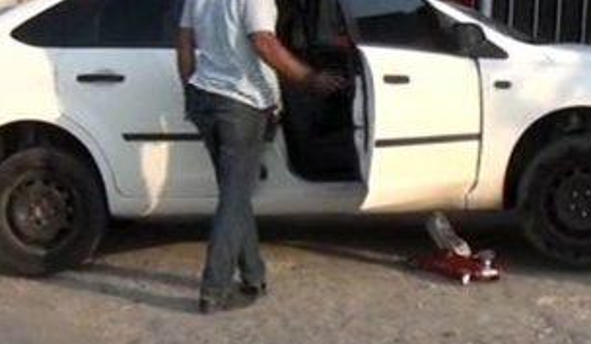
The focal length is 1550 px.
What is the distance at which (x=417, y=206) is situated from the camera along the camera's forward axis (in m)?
8.25

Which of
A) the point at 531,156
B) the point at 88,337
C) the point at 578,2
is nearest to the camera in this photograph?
the point at 88,337

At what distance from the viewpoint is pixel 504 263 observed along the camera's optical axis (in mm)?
8706

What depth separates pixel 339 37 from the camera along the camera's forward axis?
8753 mm

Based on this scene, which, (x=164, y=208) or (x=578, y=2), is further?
(x=578, y=2)

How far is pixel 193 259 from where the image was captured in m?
8.89

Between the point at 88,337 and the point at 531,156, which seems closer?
the point at 88,337

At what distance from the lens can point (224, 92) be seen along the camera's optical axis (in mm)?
7450

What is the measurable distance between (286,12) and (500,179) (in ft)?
5.06

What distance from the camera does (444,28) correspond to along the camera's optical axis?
8.27 m

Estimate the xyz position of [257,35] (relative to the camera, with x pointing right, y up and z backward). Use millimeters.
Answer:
(-181, 648, -7358)

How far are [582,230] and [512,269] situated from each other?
17.6 inches

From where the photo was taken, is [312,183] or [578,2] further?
[578,2]

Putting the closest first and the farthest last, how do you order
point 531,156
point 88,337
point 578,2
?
point 88,337
point 531,156
point 578,2

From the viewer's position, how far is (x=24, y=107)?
8.27 meters

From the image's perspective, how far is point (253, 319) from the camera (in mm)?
7419

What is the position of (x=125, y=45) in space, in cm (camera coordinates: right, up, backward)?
(-92, 68, -835)

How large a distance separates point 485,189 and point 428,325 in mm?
1313

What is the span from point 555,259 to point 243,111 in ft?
6.82

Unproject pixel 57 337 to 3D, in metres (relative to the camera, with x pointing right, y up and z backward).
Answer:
(-1.09, -0.76, -7.16)

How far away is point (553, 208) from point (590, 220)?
0.70 feet

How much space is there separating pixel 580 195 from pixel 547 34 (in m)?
3.77

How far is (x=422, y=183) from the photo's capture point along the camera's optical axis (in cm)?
815
